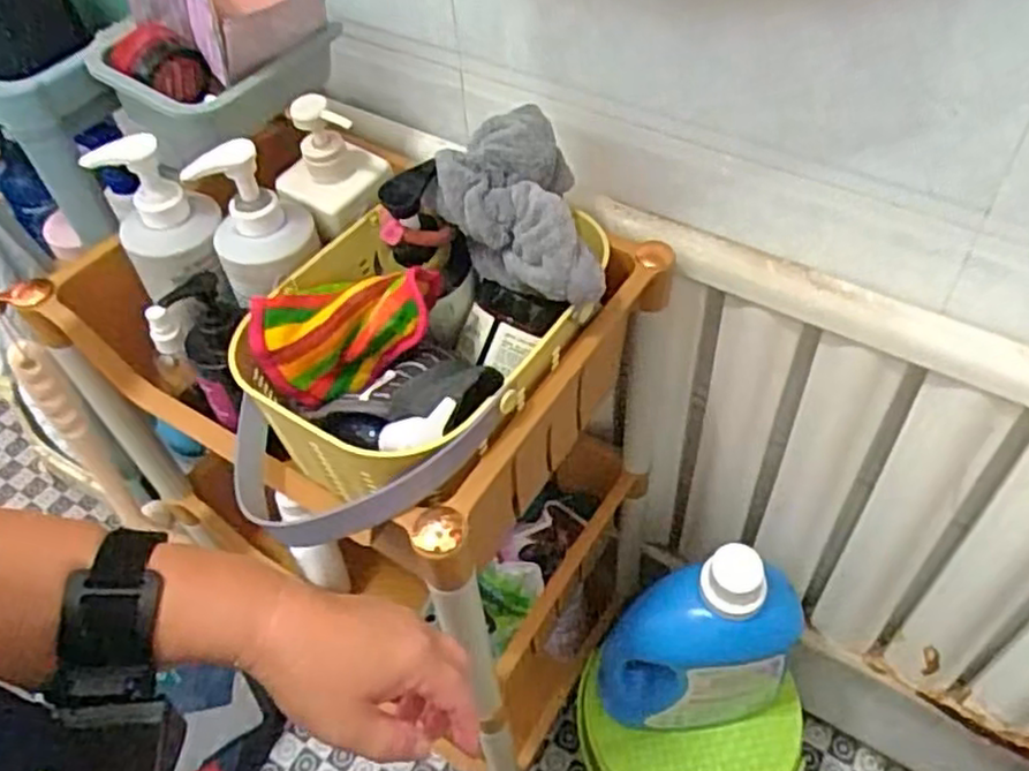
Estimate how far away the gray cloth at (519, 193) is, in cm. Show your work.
Edge pixels: (501, 113), (575, 307)
Real size ≈ 15.1 cm
Size in pixels = √((575 - 501)² + (307 - 113)²) = 208 px
Focal length ≈ 800 px
Distance = focal length · real size / size in pixels = 800 · 15.1 / 208 = 58.1 cm
